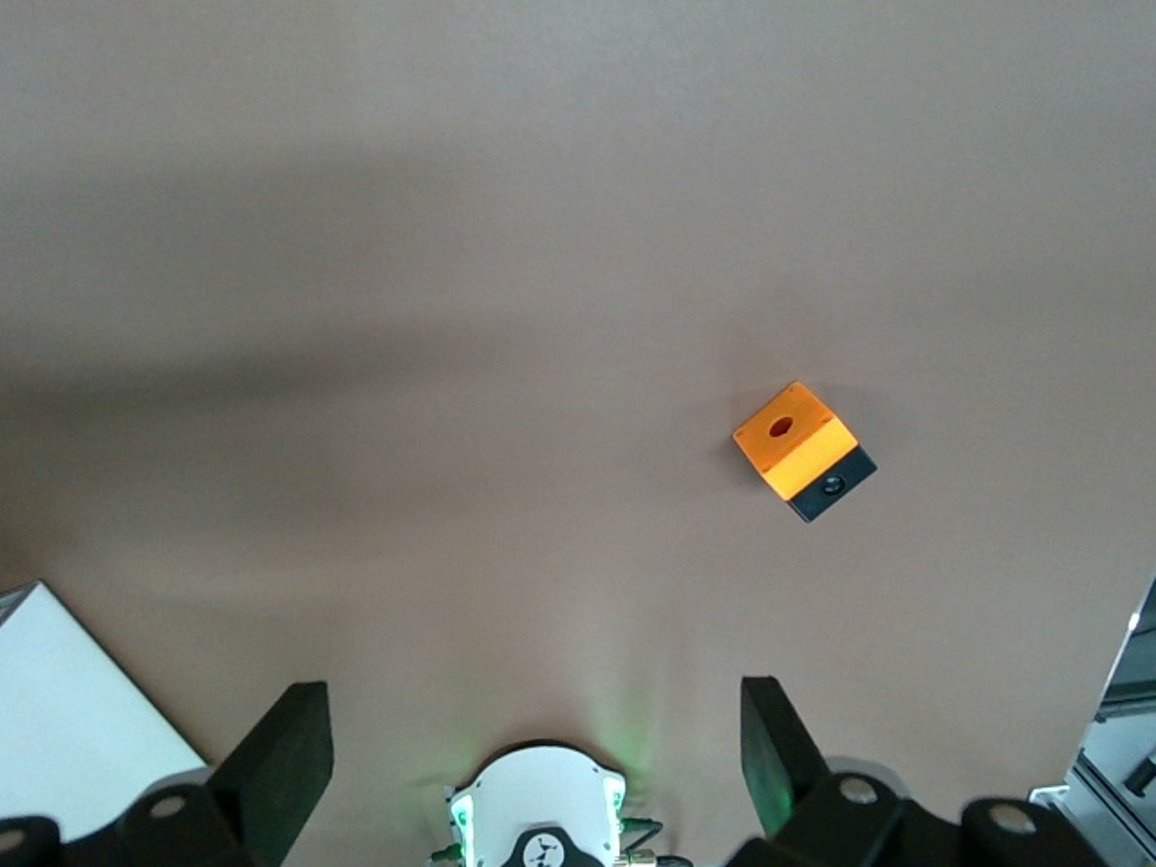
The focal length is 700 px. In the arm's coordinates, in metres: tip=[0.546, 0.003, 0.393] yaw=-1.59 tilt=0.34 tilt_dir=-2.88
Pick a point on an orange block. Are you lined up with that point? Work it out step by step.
Orange block: at (799, 450)
Spot straight below the gripper: (507, 289)
Error right in the image ≈ 0.211 m
Error up in the image ≈ -0.115 m
Image right, in the arm's axes = (cos(yaw), sin(yaw)) = (cos(-1.59), sin(-1.59)) = (-0.019, -1.000)
Image up, in the arm's axes = (-sin(yaw), cos(yaw)) = (1.000, -0.019)
Move = error right × image right + error up × image up = 0.211 × (-0.019, -1.000) + (-0.115) × (1.000, -0.019) = (-0.119, -0.209) m
Goal = tip + move = (0.546, 0.003) + (-0.119, -0.209) = (0.427, -0.206) m
Length of the move = √((-0.119)² + (-0.209)²) = 0.241 m
Lined up (within 0.02 m)? 0.241 ≥ 0.02, so no
